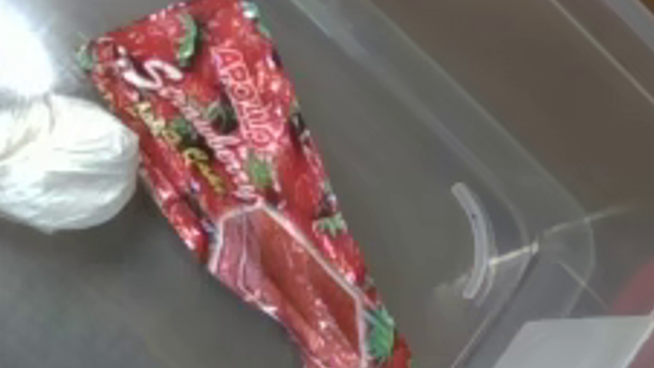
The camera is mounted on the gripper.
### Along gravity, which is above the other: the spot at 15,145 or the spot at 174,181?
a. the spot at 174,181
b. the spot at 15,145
b. the spot at 15,145

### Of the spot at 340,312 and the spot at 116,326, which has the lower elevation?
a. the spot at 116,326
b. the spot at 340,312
a. the spot at 116,326

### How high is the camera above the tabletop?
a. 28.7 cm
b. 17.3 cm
a. 28.7 cm

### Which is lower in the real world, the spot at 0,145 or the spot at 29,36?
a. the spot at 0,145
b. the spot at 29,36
b. the spot at 29,36

